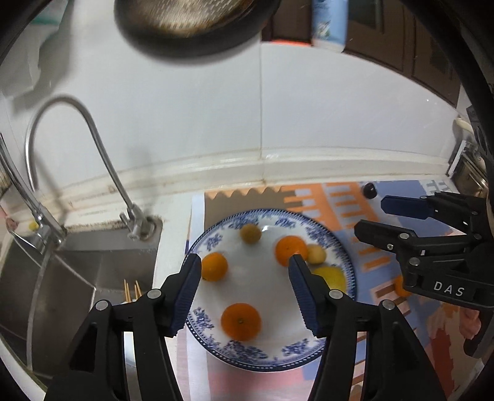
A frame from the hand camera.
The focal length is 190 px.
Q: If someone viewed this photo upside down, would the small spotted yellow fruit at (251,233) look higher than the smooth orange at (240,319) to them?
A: no
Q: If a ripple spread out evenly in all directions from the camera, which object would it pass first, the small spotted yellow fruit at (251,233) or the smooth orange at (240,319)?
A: the smooth orange
